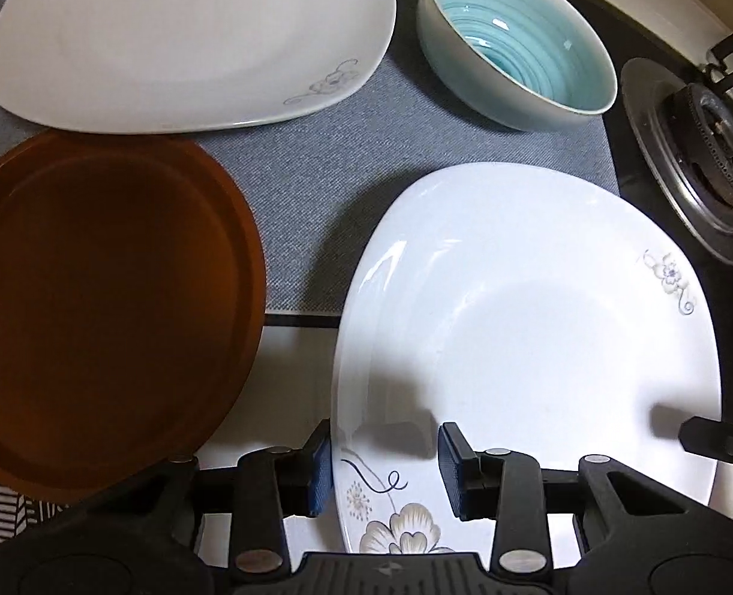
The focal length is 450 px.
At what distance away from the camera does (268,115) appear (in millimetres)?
155

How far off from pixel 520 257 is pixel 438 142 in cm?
7.2

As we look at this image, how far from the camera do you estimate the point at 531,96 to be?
0.571 ft

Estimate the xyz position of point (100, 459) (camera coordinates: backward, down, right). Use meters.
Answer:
(-0.126, 0.053, -0.091)

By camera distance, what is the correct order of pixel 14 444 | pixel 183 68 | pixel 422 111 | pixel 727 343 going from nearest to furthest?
pixel 14 444 → pixel 183 68 → pixel 422 111 → pixel 727 343

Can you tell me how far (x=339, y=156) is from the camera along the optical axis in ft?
0.621

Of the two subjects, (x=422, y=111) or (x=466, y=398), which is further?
(x=422, y=111)

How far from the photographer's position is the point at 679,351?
0.638 ft

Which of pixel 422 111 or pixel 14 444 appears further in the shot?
pixel 422 111

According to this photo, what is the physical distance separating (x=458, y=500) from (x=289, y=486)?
0.131ft

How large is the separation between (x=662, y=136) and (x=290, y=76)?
0.278 metres

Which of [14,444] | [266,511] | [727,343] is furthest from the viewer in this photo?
[727,343]

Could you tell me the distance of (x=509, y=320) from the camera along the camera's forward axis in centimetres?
17.8

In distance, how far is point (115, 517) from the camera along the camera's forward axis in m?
0.063

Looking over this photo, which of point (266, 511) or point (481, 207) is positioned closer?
point (266, 511)

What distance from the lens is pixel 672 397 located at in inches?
7.69

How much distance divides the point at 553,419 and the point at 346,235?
0.388 ft

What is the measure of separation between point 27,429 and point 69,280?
5.7 cm

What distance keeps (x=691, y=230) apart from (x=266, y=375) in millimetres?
305

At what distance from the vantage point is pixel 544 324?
0.603 ft

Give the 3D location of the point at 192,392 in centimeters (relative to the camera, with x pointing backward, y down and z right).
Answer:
(-14.5, 3.2, -6.1)

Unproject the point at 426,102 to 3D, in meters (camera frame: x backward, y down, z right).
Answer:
(-0.213, -0.100, 0.029)

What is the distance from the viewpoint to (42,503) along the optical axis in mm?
114
